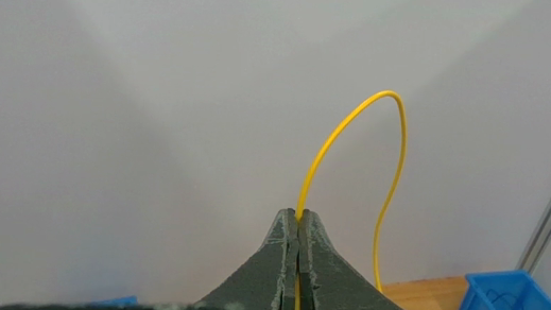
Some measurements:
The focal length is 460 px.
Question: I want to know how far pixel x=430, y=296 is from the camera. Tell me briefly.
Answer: About 1017 mm.

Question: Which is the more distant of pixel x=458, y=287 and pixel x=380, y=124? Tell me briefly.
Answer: Pixel x=458, y=287, by depth.

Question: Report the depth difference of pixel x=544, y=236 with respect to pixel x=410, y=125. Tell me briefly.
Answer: 232 mm farther.

